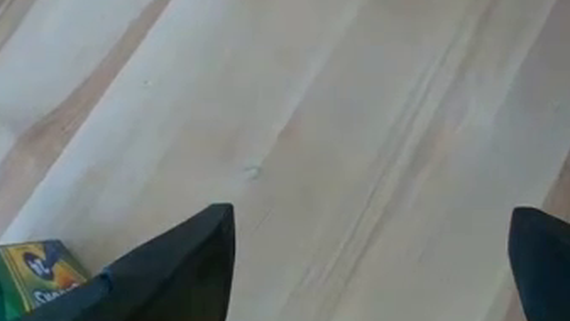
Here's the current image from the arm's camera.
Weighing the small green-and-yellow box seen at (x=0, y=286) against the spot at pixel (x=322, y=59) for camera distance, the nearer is the small green-and-yellow box seen at (x=0, y=286).
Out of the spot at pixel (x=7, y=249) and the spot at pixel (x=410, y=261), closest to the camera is the spot at pixel (x=7, y=249).
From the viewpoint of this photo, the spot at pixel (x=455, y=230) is 27.7 cm away.
